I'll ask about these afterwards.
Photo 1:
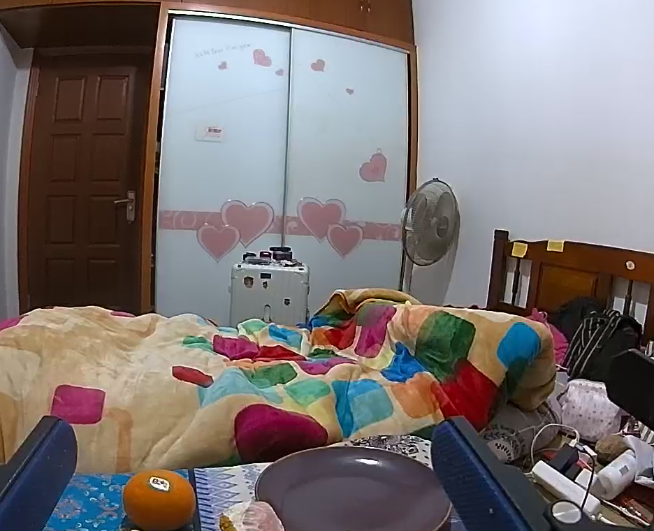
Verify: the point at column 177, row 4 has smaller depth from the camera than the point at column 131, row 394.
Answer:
no
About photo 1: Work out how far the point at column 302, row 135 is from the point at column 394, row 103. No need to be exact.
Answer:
0.6m
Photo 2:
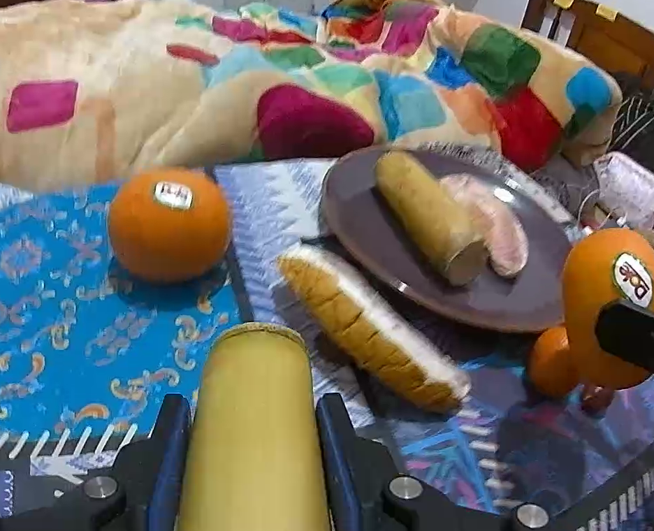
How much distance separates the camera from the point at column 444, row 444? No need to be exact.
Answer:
0.2m
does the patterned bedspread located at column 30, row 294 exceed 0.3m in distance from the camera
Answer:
no
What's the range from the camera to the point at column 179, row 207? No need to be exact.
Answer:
0.2m
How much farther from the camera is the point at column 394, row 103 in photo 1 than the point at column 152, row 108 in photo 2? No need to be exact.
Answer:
2.0m
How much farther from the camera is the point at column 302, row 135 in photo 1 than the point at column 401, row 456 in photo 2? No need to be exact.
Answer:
2.1m
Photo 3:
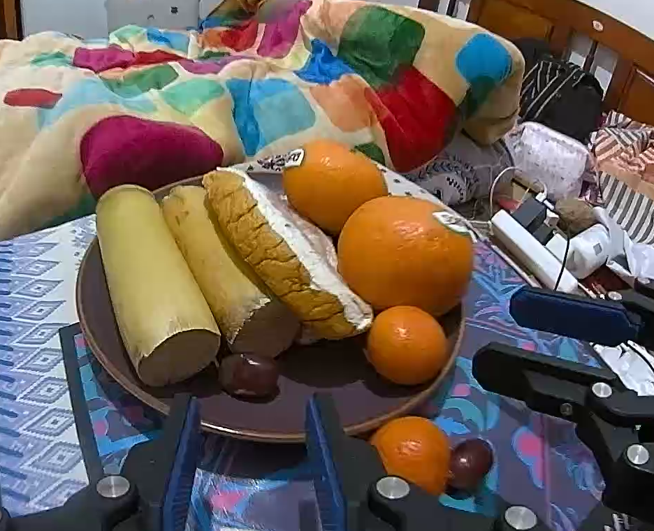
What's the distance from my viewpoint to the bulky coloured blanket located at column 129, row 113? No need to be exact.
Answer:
0.4m
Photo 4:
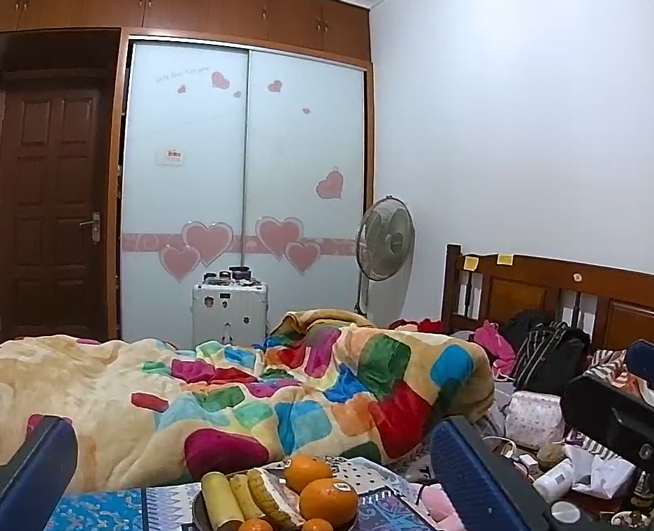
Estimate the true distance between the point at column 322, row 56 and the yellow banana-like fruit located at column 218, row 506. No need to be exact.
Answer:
2.6m
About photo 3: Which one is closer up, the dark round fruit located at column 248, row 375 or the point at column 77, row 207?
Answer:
the dark round fruit located at column 248, row 375
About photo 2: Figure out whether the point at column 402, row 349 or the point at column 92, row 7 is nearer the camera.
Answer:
the point at column 402, row 349
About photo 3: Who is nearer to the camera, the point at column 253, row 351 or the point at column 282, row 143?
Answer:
the point at column 253, row 351
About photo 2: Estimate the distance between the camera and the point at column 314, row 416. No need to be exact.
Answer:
0.1m
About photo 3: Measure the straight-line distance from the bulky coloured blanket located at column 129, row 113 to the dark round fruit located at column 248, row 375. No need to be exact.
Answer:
0.3m
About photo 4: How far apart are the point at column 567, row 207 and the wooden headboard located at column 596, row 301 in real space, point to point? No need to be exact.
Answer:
0.4m
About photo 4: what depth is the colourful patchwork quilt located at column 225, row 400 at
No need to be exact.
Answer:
0.9m
